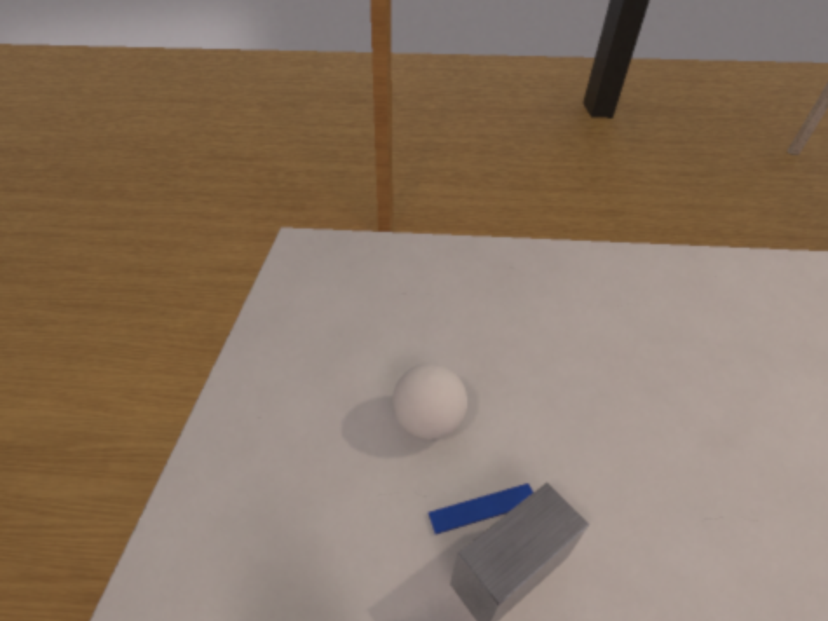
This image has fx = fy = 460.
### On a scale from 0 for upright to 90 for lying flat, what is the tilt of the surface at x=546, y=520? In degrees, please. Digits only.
90

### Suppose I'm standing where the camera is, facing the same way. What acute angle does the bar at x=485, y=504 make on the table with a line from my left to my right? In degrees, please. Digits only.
18

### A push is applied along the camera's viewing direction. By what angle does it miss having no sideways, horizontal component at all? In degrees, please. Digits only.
49

